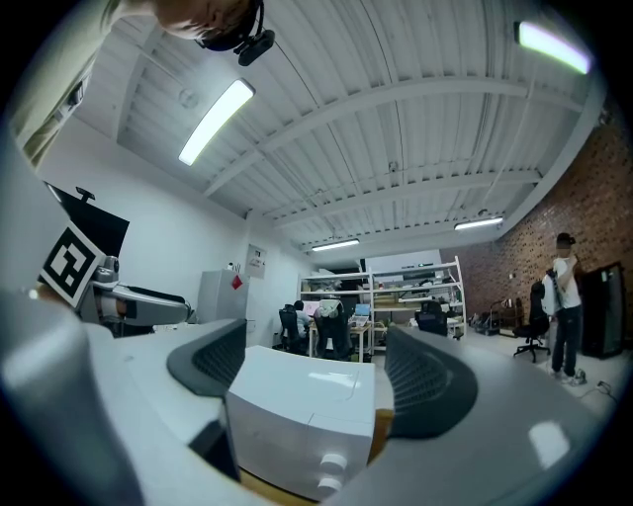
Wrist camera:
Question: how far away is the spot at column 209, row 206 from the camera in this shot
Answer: ~244 cm

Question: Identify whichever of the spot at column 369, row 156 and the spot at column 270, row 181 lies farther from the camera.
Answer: the spot at column 270, row 181

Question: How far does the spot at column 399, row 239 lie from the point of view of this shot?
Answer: ~421 cm

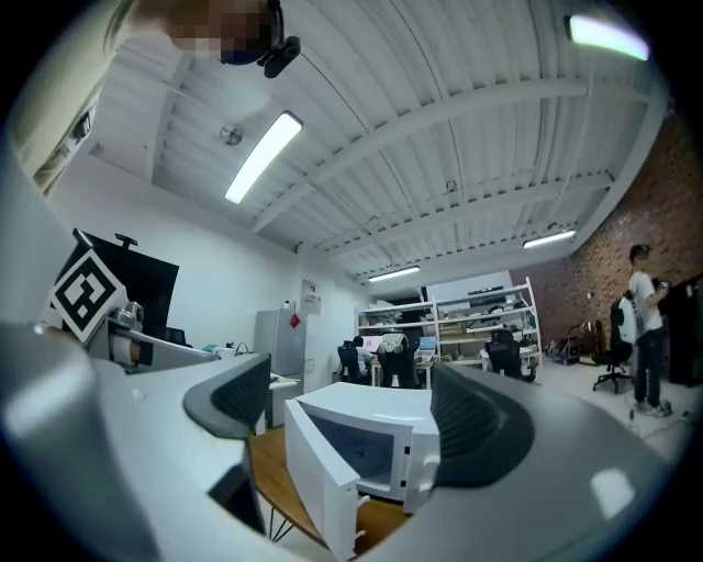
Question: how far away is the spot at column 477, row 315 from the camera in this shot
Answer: ~314 cm

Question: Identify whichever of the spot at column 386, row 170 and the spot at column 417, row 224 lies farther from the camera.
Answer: the spot at column 417, row 224

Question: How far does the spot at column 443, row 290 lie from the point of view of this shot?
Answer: ~454 cm

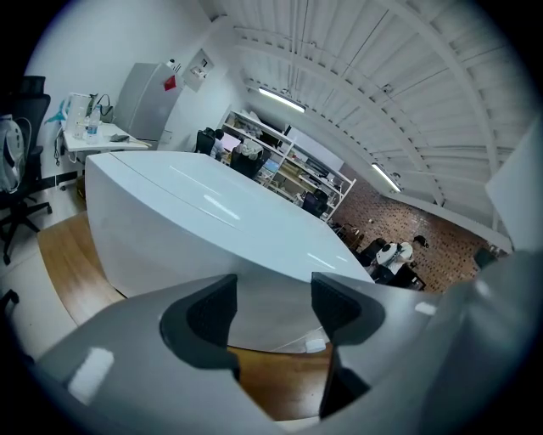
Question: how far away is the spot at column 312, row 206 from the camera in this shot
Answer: ~254 cm

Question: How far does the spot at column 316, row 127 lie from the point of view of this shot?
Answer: ~363 cm

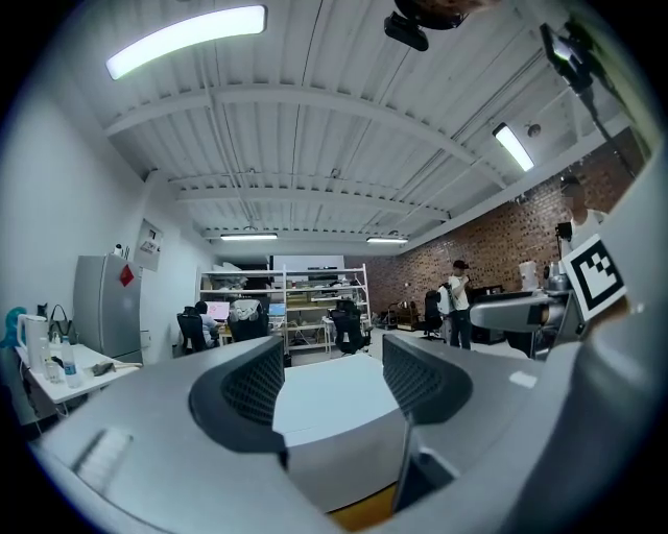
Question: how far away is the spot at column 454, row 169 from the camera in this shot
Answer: ~225 cm

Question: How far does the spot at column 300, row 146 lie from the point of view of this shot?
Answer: ~191 cm

